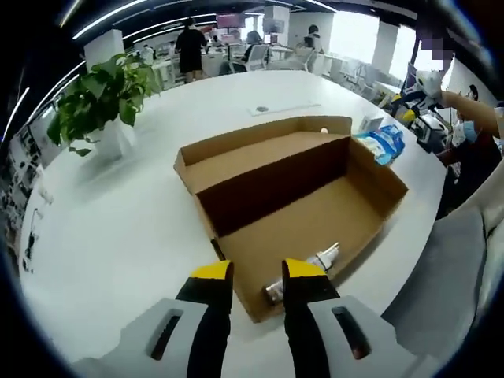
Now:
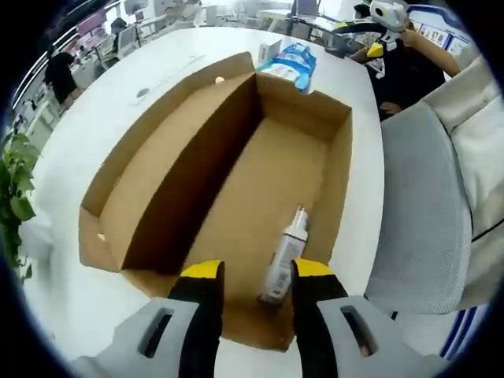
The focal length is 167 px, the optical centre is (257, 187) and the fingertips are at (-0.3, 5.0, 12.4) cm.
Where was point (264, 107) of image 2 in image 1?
[346, 166]
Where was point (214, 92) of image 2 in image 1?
[313, 137]
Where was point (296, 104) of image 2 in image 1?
[371, 172]
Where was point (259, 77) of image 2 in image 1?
[352, 141]
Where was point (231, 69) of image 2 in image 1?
[335, 127]
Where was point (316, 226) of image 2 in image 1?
[341, 261]
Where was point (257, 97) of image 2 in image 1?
[344, 156]
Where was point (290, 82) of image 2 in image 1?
[372, 154]
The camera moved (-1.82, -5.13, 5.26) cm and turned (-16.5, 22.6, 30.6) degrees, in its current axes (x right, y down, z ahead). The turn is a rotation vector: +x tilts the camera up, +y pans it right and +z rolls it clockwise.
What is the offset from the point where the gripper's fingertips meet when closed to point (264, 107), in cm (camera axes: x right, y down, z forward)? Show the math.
In image 1: (346, 166)
Lens distortion: too large to triangulate
Estimated depth ≈ 25.7 cm
Right of the camera ≈ 1.2 cm
Down from the camera ≈ -13.4 cm
Offset = (right, down, depth) − fingertips = (1.2, -13.4, 25.7) − (-0.3, 5.0, 12.4) = (1.5, -18.4, 13.3) cm
Between the fingers? no
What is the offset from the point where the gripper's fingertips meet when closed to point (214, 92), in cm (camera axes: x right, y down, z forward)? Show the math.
In image 1: (313, 137)
Lens distortion: too large to triangulate
Estimated depth ≈ 21.0 cm
Right of the camera ≈ -6.4 cm
Down from the camera ≈ -13.9 cm
Offset = (right, down, depth) − fingertips = (-6.4, -13.9, 21.0) − (-0.3, 5.0, 12.4) = (-6.1, -18.9, 8.6) cm
Between the fingers? no
